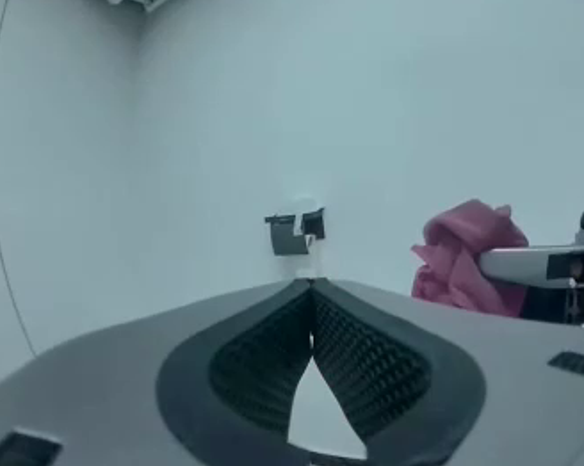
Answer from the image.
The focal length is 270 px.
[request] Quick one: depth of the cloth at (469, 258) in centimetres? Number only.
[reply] 20.9
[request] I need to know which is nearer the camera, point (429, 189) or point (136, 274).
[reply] point (429, 189)
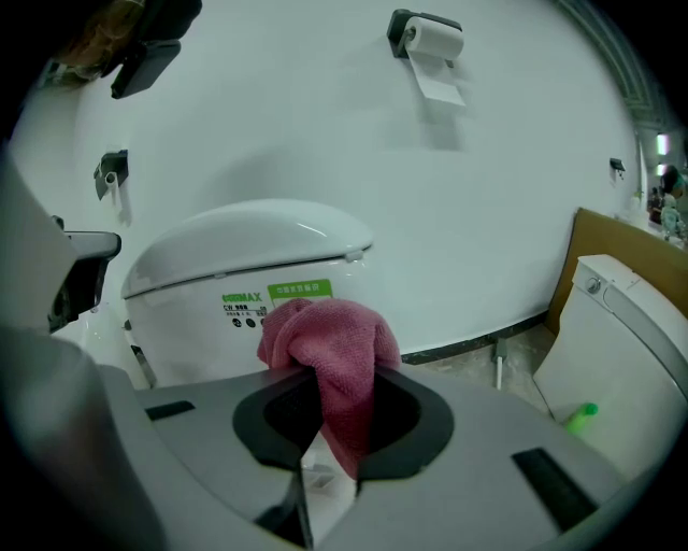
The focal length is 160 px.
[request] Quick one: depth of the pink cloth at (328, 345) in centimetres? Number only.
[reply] 8.5
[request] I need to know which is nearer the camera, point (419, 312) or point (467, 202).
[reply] point (467, 202)
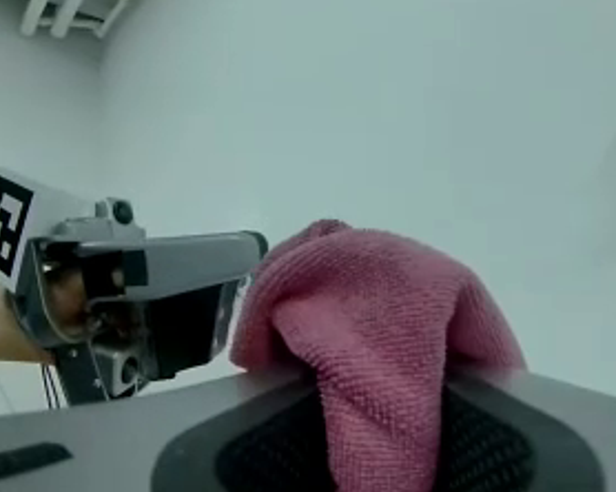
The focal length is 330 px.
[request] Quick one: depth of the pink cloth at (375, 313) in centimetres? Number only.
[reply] 9.5
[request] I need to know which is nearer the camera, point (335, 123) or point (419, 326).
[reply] point (419, 326)
